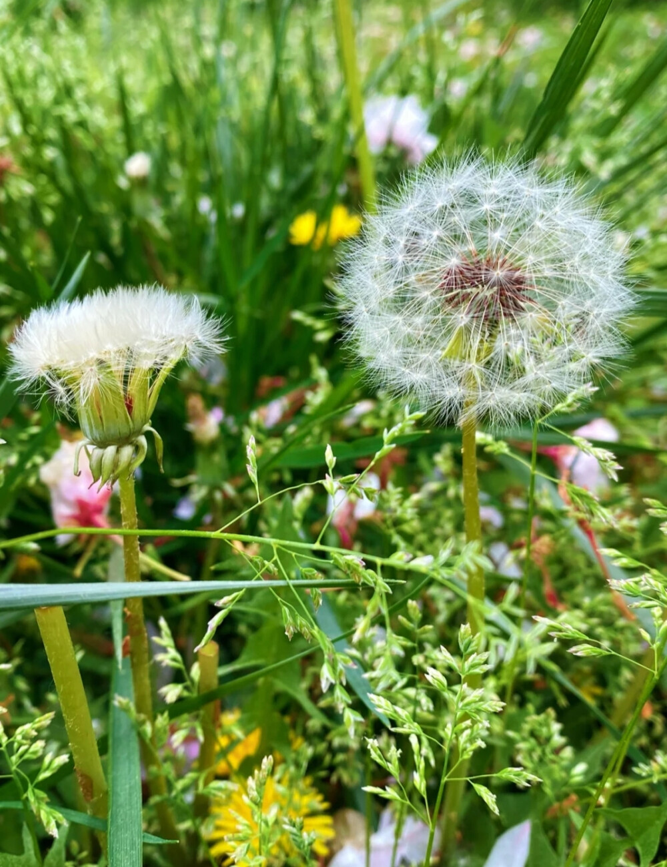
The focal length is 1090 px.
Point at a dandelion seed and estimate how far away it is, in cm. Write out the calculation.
Position in the image: (485, 292)
Edges: (339, 289), (631, 292)
Size in the image = √((631 - 339)² + (292 - 289)²) = 292 px
Actual size ≈ 4.7 cm
Depth = focal length · actual size / size in the image = 1090 · 4.7 / 292 = 17.5 cm
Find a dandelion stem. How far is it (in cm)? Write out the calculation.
Position in the image: (474, 621)
Edges: (446, 857), (474, 420)
Size in the image = √((474 - 446)² + (857 - 420)²) = 438 px
Actual size ≈ 6.9 cm
Depth = focal length · actual size / size in the image = 1090 · 6.9 / 438 = 17.2 cm
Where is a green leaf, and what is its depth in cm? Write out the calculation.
Position in the image: (343, 648)
Edges: (322, 597), (386, 725)
Size in the image = √((386 - 322)² + (725 - 597)²) = 143 px
Actual size ≈ 2.6 cm
Depth = focal length · actual size / size in the image = 1090 · 2.6 / 143 = 19.8 cm
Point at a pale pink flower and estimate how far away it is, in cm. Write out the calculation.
Position in the image: (74, 492)
Edges: (61, 442), (87, 526)
Size in the image = √((87 - 61)² + (526 - 442)²) = 88 px
Actual size ≈ 1.8 cm
Depth = focal length · actual size / size in the image = 1090 · 1.8 / 88 = 22.3 cm
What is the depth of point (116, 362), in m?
0.156
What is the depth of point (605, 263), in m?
0.181
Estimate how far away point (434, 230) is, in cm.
18.0
